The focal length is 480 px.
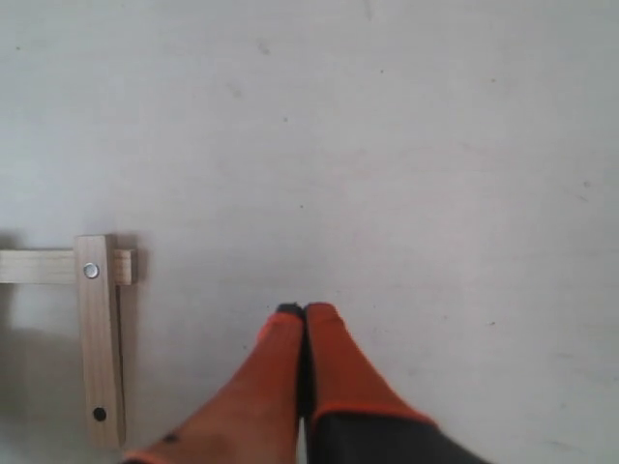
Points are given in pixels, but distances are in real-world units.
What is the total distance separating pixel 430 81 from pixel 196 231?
0.141 m

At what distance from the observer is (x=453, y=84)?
23.4 cm

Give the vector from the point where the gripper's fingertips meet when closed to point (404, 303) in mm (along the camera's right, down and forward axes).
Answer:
(48, 13, 115)

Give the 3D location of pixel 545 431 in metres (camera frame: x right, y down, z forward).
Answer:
(0.111, 0.103, 0.226)

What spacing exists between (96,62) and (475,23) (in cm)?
19.8

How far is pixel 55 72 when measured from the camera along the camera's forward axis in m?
0.264

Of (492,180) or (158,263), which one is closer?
(492,180)

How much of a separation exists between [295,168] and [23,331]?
172 mm

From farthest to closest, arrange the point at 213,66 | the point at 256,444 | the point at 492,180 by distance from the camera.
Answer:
the point at 213,66
the point at 492,180
the point at 256,444

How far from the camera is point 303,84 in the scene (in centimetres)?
24.4

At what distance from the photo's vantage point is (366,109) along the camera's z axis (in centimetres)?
23.9

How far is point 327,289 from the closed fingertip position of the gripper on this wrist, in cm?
12.1

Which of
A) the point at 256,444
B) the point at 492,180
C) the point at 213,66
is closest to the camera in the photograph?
the point at 256,444

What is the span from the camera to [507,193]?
22.9 centimetres

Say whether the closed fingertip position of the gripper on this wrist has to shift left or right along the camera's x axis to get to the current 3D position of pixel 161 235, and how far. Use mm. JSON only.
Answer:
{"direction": "left", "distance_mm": 78}

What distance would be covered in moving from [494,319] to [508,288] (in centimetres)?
1.6

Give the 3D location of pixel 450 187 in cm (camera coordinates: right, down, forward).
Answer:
(6.9, -1.2, 23.3)

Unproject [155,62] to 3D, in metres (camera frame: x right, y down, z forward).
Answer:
(-0.082, -0.080, 0.256)

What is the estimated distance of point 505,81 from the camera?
23.0cm

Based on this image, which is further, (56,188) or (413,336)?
(56,188)

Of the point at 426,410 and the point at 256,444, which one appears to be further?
the point at 426,410

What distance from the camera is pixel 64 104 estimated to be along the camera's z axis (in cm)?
26.2

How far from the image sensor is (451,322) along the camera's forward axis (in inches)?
9.14

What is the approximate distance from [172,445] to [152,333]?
0.205 metres

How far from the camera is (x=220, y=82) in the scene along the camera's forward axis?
0.822 feet

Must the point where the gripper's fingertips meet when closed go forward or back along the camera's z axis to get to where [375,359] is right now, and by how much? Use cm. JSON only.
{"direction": "forward", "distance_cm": 11.7}

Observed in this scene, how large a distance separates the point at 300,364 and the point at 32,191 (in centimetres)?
23.2
